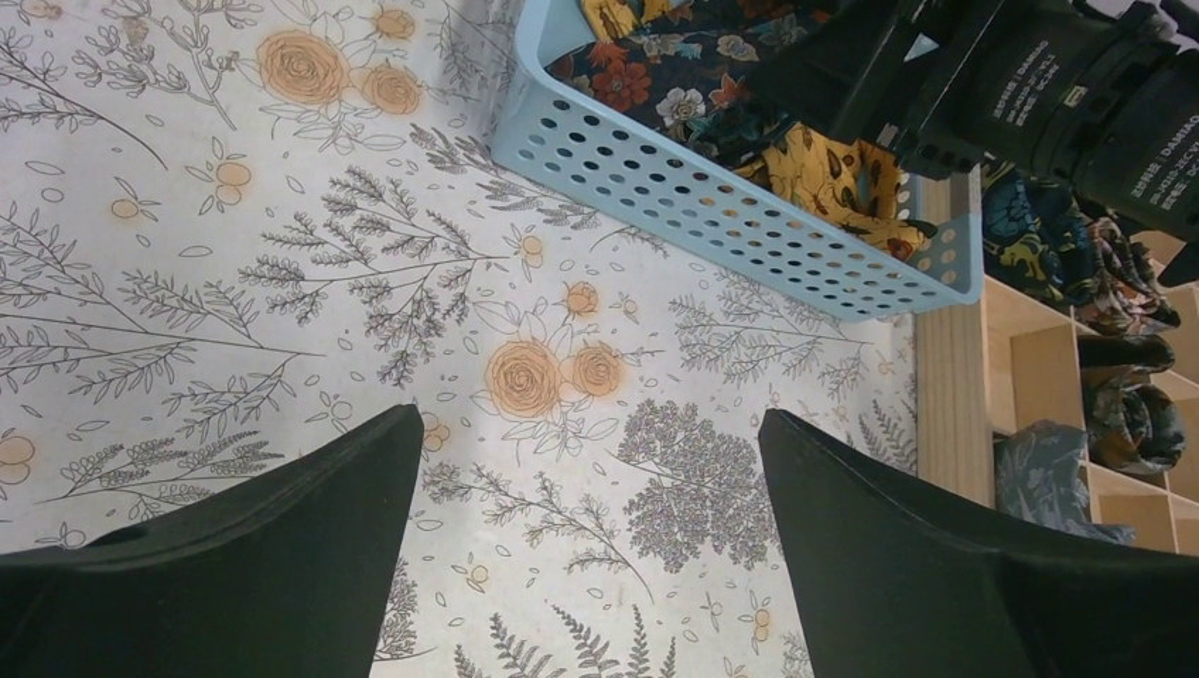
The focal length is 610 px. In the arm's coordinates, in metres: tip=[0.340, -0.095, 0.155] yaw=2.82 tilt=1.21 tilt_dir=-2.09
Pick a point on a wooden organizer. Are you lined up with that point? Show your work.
Wooden organizer: pixel (976, 338)
Spot straight below the gripper: (449, 469)
Error right in the picture ≈ 0.338 m
Error up in the picture ≈ 0.097 m
Picture right, in the arm's axes = (cos(yaw), sin(yaw)) = (cos(2.82), sin(2.82)) = (-0.949, 0.316)
Picture up, in the arm's axes = (-sin(yaw), cos(yaw)) = (-0.316, -0.949)
Move = error right × picture right + error up × picture up = 0.338 × (-0.949, 0.316) + 0.097 × (-0.316, -0.949) = (-0.351, 0.015) m
New position = tip + move = (0.340, -0.095) + (-0.351, 0.015) = (-0.011, -0.080) m
Distance to move = √((-0.351)² + 0.015²) = 0.351 m
Lined up (within 0.02 m)? 0.351 ≥ 0.02, so no
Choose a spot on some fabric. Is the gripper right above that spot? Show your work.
Fabric: pixel (1042, 495)
Spot straight below the gripper: (449, 469)
Error right in the picture ≈ 0.311 m
Error up in the picture ≈ -0.008 m
Picture right, in the arm's axes = (cos(yaw), sin(yaw)) = (cos(2.82), sin(2.82)) = (-0.949, 0.316)
Picture up, in the arm's axes = (-sin(yaw), cos(yaw)) = (-0.316, -0.949)
Move = error right × picture right + error up × picture up = 0.311 × (-0.949, 0.316) + (-0.008) × (-0.316, -0.949) = (-0.293, 0.106) m
New position = tip + move = (0.340, -0.095) + (-0.293, 0.106) = (0.047, 0.011) m
Distance to move = √((-0.293)² + 0.106²) = 0.312 m
Lined up (within 0.02 m)? 0.312 ≥ 0.02, so no
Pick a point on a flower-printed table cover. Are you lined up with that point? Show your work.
Flower-printed table cover: pixel (284, 267)
Spot straight below the gripper: (449, 469)
Error right in the picture ≈ -0.078 m
Error up in the picture ≈ 0.083 m
Picture right, in the arm's axes = (cos(yaw), sin(yaw)) = (cos(2.82), sin(2.82)) = (-0.949, 0.316)
Picture up, in the arm's axes = (-sin(yaw), cos(yaw)) = (-0.316, -0.949)
Move = error right × picture right + error up × picture up = -0.078 × (-0.949, 0.316) + 0.083 × (-0.316, -0.949) = (0.048, -0.103) m
New position = tip + move = (0.340, -0.095) + (0.048, -0.103) = (0.388, -0.198) m
Distance to move = √(0.048² + (-0.103)²) = 0.114 m
Lined up (within 0.02 m)? 0.114 ≥ 0.02, so no
